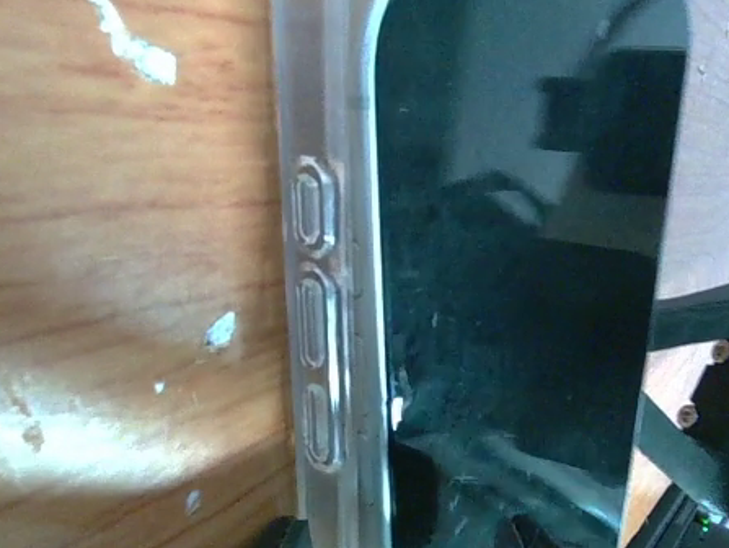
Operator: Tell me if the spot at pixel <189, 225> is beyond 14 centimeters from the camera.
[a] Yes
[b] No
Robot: b
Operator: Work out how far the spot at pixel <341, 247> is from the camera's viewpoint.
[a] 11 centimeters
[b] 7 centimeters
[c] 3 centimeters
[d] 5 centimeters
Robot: b
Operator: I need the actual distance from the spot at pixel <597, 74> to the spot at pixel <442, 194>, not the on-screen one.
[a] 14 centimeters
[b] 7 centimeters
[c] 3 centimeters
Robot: c
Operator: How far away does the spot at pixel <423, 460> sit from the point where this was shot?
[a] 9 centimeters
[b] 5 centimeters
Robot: a
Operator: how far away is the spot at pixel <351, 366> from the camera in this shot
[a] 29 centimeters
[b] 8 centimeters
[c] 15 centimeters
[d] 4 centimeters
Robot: b
